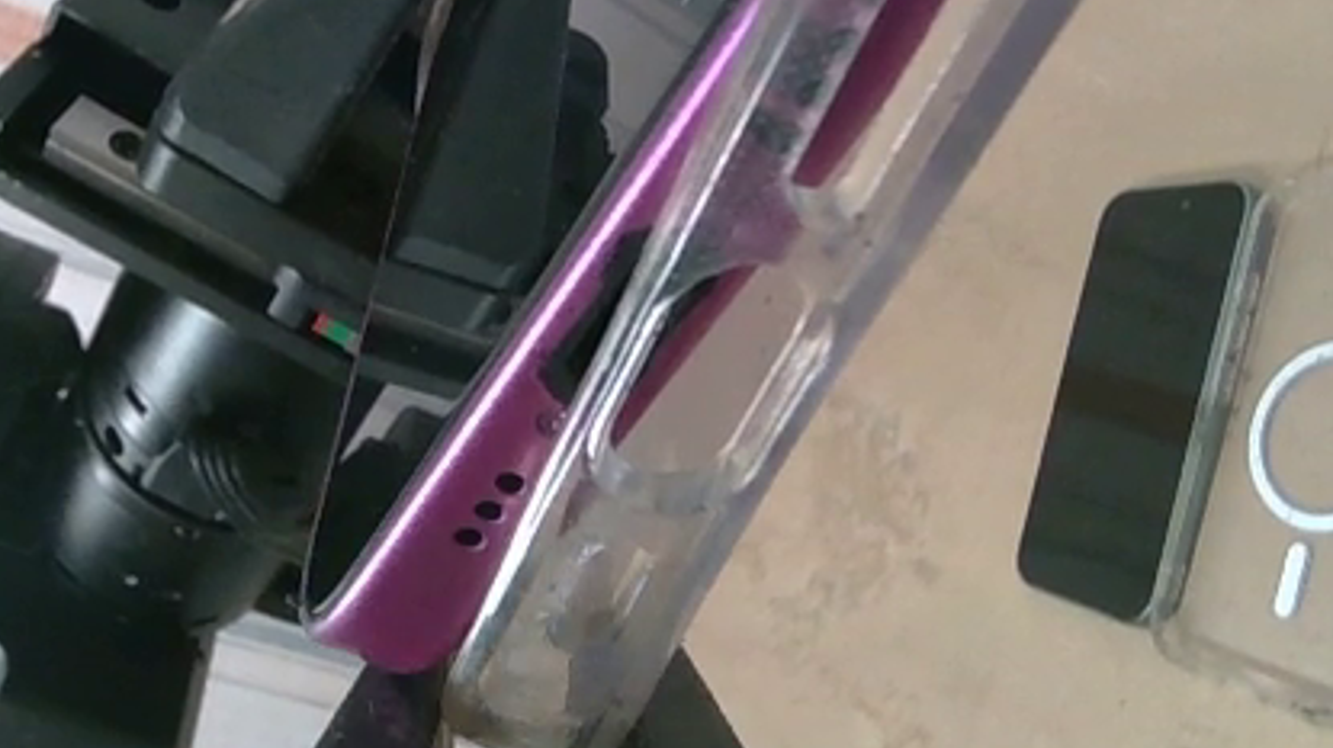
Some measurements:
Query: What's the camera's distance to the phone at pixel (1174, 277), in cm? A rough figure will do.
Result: 42 cm
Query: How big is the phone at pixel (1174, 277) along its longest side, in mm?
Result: 147 mm
